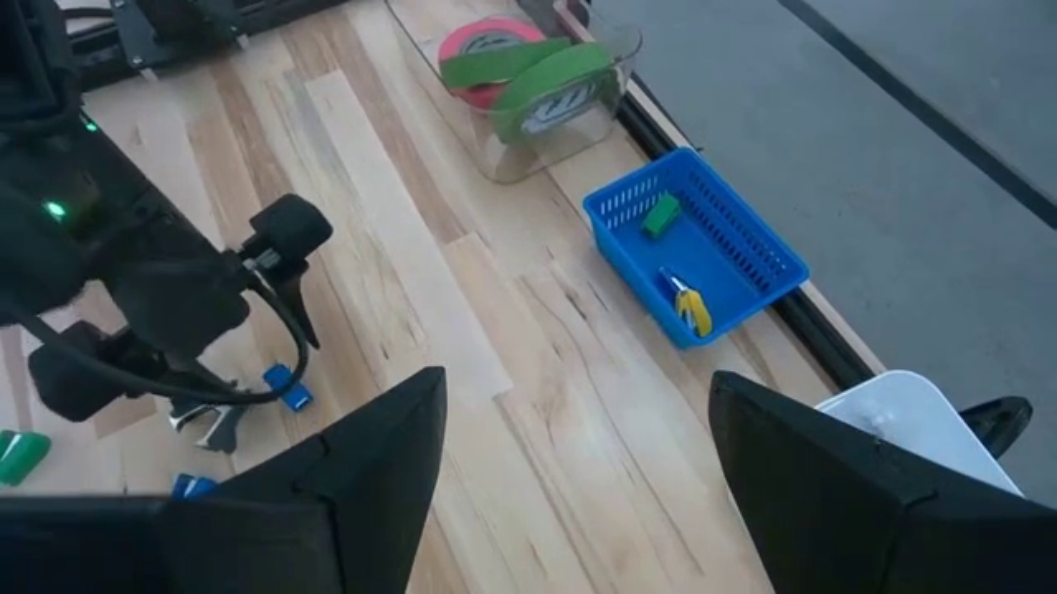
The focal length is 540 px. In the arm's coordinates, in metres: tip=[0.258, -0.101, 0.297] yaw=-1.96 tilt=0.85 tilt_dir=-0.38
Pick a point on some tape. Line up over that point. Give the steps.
Tape: pixel (559, 88)
Where the gripper would land: (547, 528)
Gap right in the image ≈ 0.010 m
Gap up in the image ≈ 0.319 m
Image right, in the arm's axes = (cos(yaw), sin(yaw)) = (cos(-1.96), sin(-1.96)) = (-0.379, -0.925)
Image up, in the arm's axes = (-sin(yaw), cos(yaw)) = (0.925, -0.379)
Move = gap right × image right + gap up × image up = 0.010 × (-0.379, -0.925) + 0.319 × (0.925, -0.379) = (0.291, -0.130) m
Target = tip + move = (0.258, -0.101) + (0.291, -0.130) = (0.549, -0.231) m
Length of the move = √(0.291² + (-0.130)²) = 0.319 m
Lined up before the move (within 0.02 m)? 0.319 ≥ 0.02, so no
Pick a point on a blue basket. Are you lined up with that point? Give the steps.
Blue basket: pixel (717, 246)
Where the gripper would land: (547, 528)
Gap right in the image ≈ 0.153 m
Gap up in the image ≈ 0.231 m
Image right, in the arm's axes = (cos(yaw), sin(yaw)) = (cos(-1.96), sin(-1.96)) = (-0.379, -0.925)
Image up, in the arm's axes = (-sin(yaw), cos(yaw)) = (0.925, -0.379)
Move = gap right × image right + gap up × image up = 0.153 × (-0.379, -0.925) + 0.231 × (0.925, -0.379) = (0.156, -0.229) m
Target = tip + move = (0.258, -0.101) + (0.156, -0.229) = (0.414, -0.330) m
Length of the move = √(0.156² + (-0.229)²) = 0.277 m
Lined up (within 0.02 m)? 0.277 ≥ 0.02, so no
